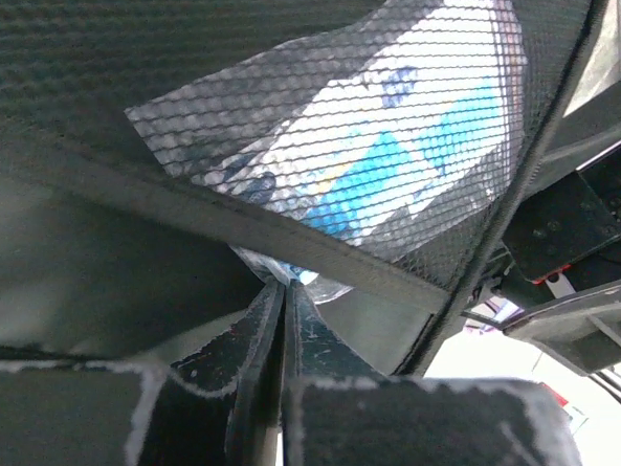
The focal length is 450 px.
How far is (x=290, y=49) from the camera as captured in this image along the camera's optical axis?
0.376 feet

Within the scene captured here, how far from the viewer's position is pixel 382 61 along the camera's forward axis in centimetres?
12.8

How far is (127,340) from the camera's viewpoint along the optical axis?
131 millimetres

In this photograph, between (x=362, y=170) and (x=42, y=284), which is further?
(x=362, y=170)

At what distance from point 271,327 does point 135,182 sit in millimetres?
43

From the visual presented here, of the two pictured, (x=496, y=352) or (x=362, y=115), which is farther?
(x=496, y=352)

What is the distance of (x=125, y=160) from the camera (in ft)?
0.31

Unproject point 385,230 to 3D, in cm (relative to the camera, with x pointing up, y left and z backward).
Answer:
(0.1, -2.4, -14.4)

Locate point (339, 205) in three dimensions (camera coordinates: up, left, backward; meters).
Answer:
(0.008, -0.008, -0.131)

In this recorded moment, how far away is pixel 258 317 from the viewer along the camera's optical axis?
0.347ft

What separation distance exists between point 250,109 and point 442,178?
0.07 meters

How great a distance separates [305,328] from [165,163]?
4.8cm

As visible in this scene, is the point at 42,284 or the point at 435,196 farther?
the point at 435,196

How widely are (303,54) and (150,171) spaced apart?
5.0cm

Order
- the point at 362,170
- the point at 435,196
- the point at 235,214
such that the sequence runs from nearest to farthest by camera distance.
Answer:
the point at 235,214 → the point at 362,170 → the point at 435,196

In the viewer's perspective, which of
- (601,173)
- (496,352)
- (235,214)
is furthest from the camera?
(496,352)

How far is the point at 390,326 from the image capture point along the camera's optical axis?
0.18 metres

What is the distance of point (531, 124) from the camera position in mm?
177

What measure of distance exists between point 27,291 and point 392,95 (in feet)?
0.36

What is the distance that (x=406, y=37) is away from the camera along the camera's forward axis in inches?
5.14

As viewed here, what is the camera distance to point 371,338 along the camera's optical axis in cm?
18.2

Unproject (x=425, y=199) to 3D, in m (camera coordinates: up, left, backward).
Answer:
(0.011, -0.038, -0.151)

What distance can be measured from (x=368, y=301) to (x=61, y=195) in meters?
0.11
